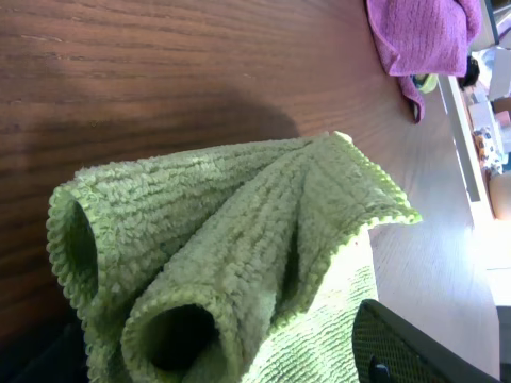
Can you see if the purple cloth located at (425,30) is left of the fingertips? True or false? false
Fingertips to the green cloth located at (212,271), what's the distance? 2.8 cm
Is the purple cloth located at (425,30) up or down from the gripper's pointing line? up
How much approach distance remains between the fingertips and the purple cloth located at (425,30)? 35.3 cm
